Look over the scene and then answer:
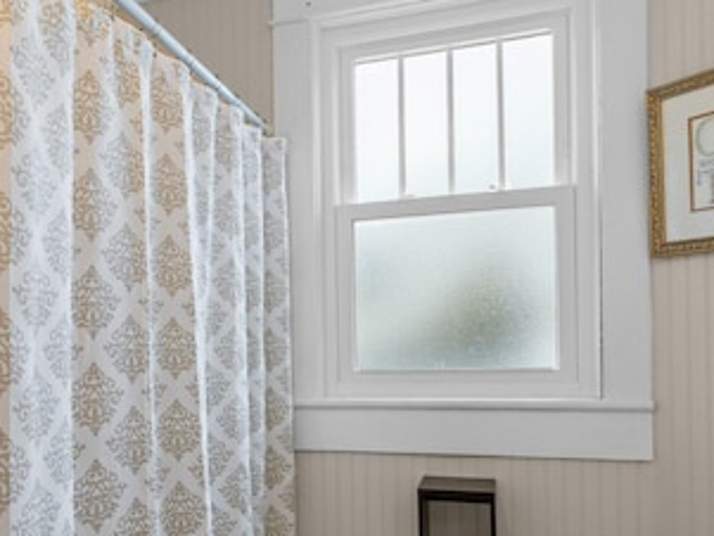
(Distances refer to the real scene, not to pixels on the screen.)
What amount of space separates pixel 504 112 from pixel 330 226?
0.54m

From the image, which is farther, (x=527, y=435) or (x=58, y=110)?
(x=527, y=435)

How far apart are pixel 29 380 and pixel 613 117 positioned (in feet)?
4.75

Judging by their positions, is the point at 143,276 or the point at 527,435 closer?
the point at 143,276

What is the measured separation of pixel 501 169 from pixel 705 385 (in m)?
0.71

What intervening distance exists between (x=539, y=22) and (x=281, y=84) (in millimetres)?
690

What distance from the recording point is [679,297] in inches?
65.1

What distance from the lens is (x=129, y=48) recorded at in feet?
4.23

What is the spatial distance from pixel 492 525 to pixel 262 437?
60cm

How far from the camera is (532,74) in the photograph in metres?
1.89

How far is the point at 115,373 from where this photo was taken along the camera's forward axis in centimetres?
115

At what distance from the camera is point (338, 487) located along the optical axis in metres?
1.83

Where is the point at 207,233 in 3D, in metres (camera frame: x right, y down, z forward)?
(-0.34, -0.07, 1.52)

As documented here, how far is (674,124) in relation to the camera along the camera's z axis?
5.49 ft

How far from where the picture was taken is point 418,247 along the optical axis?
1920 mm

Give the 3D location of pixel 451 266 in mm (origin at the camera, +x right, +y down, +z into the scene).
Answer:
(245, 4, 1898)

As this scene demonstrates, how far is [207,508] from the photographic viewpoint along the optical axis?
132 centimetres

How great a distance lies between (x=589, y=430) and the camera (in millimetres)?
1683

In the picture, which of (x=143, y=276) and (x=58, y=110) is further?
(x=143, y=276)

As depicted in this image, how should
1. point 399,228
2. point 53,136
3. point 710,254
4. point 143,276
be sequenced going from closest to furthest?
point 53,136
point 143,276
point 710,254
point 399,228

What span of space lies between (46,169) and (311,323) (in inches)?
40.5

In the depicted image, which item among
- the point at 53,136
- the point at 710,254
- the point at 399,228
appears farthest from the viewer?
the point at 399,228

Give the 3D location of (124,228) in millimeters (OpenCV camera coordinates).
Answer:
(-427, -70, 1217)
